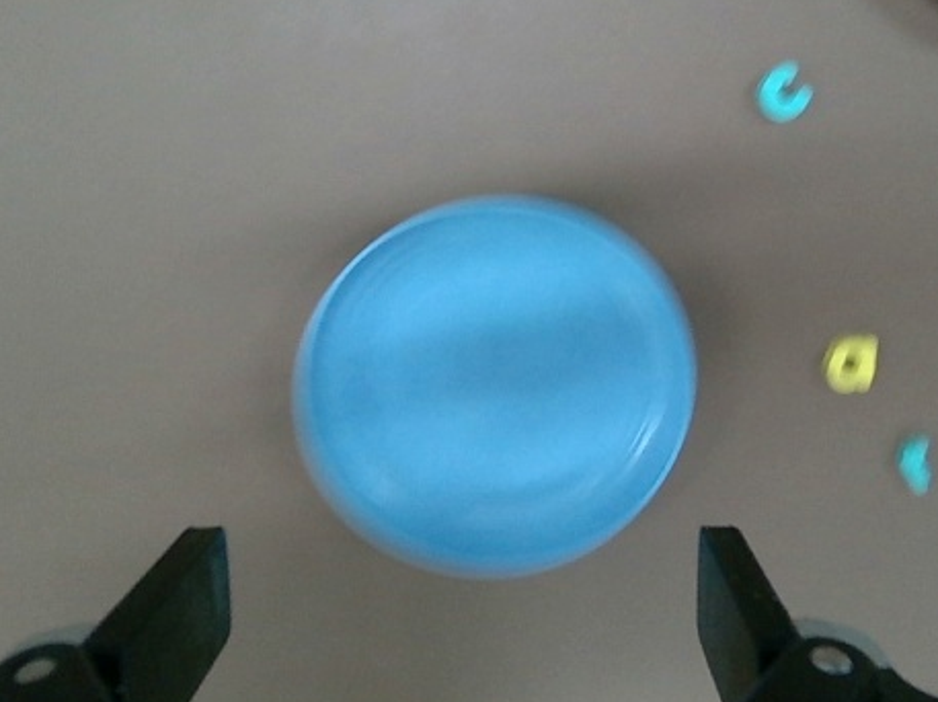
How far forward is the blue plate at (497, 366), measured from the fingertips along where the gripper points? Roughly 25.1 cm.
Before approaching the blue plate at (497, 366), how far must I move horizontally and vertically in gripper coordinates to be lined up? Right by 0.1 cm, down by 2.4 cm.
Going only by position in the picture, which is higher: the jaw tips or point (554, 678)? The jaw tips.
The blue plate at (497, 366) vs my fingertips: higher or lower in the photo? Higher.
